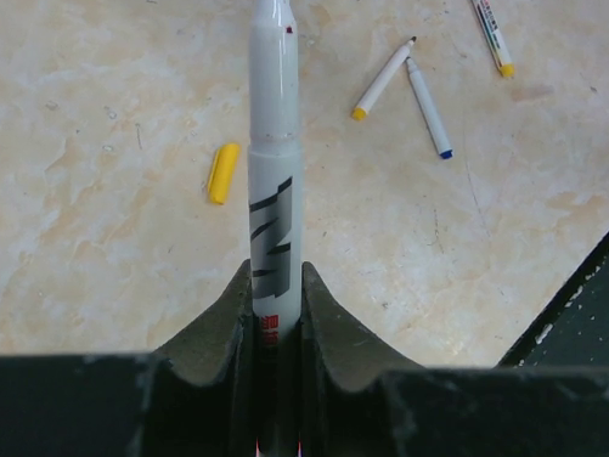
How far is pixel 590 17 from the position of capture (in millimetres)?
420

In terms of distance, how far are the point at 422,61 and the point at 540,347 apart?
0.760ft

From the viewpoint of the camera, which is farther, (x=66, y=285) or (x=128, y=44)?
(x=128, y=44)

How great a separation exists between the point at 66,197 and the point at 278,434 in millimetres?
251

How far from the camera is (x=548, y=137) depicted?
38.8cm

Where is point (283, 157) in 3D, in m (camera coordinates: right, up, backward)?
(-0.004, 0.012, -0.082)

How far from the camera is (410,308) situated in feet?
1.11

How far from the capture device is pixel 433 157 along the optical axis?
362mm

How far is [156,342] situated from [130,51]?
20.1 centimetres

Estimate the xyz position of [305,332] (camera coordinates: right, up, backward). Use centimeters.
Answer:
(0.0, -2.1, -9.7)

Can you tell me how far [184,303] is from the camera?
0.30 metres

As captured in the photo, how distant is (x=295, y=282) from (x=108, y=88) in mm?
279

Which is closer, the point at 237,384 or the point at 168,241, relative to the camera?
the point at 237,384

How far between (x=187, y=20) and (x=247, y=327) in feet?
1.00

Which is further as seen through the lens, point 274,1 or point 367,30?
point 367,30

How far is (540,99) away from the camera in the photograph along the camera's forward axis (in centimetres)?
39.3

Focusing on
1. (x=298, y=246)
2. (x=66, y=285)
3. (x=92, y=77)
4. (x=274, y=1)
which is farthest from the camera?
(x=92, y=77)

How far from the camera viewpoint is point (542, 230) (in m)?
0.37

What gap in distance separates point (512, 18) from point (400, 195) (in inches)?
7.54

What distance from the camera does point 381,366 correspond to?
77 millimetres

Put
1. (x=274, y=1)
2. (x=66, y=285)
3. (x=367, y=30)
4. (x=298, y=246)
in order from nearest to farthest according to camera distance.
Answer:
(x=274, y=1)
(x=298, y=246)
(x=66, y=285)
(x=367, y=30)

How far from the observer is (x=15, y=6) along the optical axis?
0.31 meters

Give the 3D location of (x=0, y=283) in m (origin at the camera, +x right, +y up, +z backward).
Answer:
(-0.188, -0.034, -0.281)
